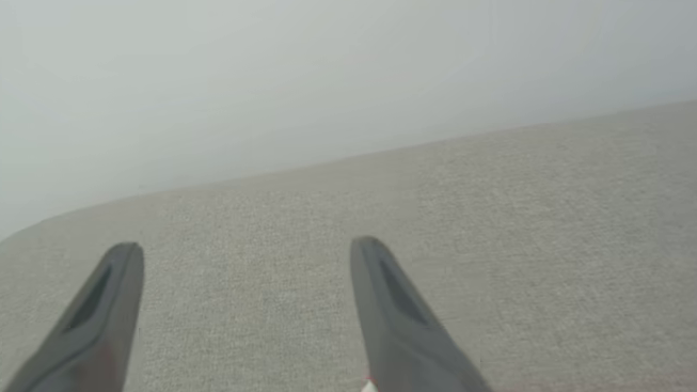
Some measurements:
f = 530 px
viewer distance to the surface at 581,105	0.66 meters
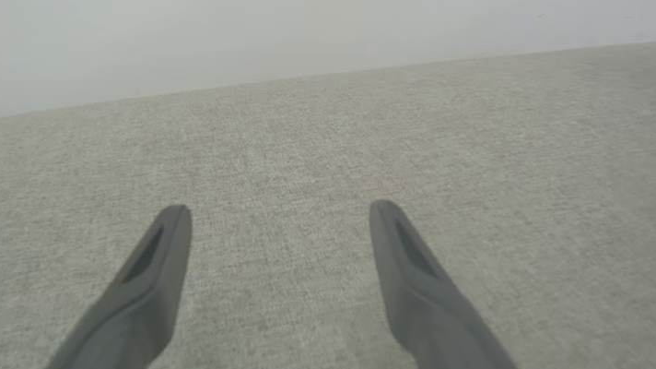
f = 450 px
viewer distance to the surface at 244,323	0.14 meters
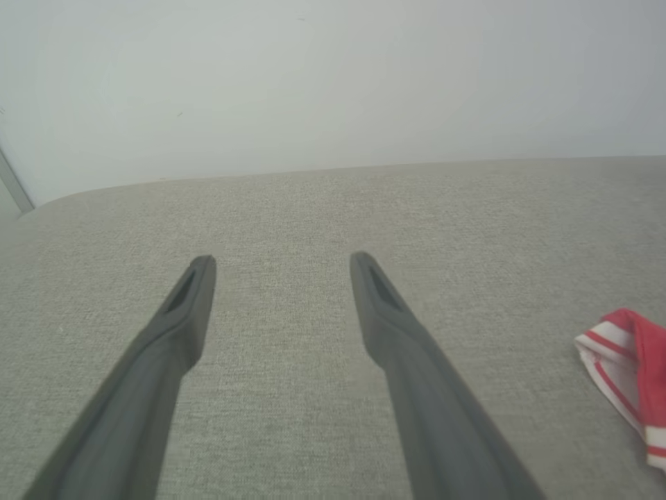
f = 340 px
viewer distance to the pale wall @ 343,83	0.53 meters
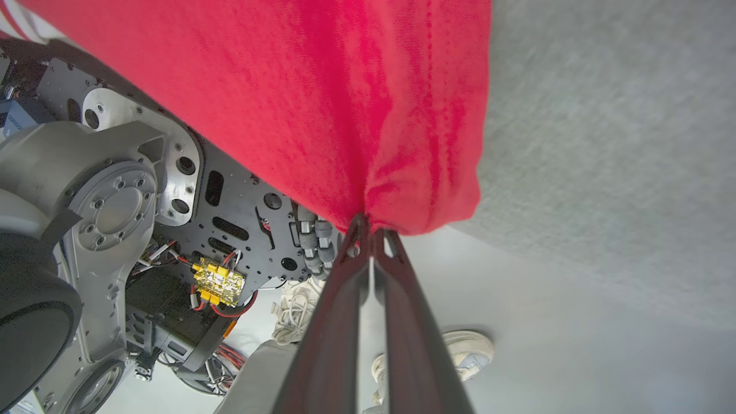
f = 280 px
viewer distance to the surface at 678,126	0.09 meters
